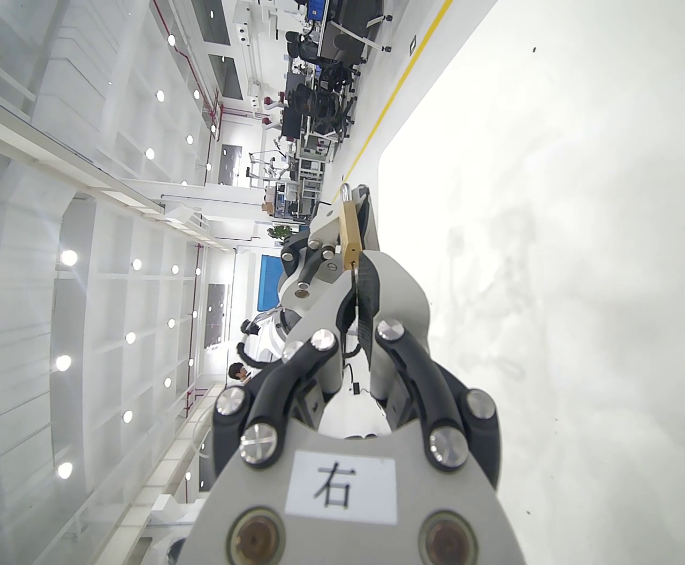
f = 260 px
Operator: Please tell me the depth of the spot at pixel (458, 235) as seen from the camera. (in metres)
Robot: 0.322 m
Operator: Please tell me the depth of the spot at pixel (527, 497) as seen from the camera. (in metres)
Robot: 0.209 m
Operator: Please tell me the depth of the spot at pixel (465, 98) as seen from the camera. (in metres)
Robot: 0.311 m
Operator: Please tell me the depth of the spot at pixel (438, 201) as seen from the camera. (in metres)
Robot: 0.367 m
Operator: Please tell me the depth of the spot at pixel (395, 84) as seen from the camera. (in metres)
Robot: 2.332 m
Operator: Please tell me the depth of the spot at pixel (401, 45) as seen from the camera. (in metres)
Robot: 2.228 m
